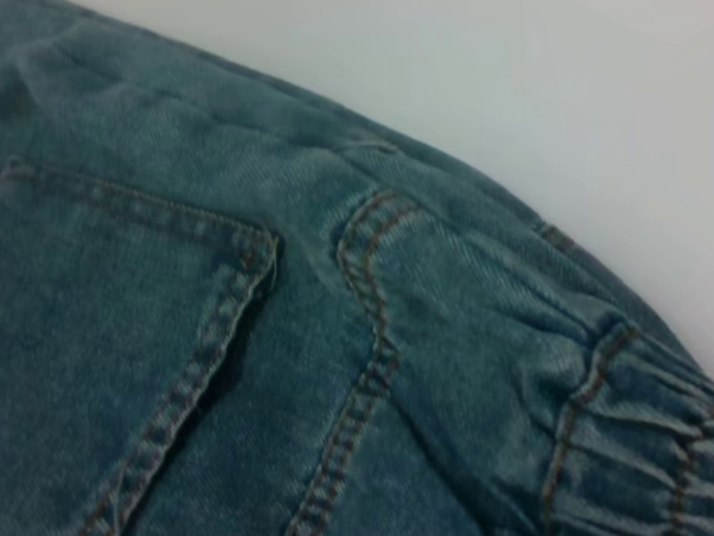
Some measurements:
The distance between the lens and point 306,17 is 290 mm.
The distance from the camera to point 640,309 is 228 mm.
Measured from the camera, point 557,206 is 247 mm away.
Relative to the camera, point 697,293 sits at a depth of 231 mm.
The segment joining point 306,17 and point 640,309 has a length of 148 mm.
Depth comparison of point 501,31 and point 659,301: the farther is point 501,31.
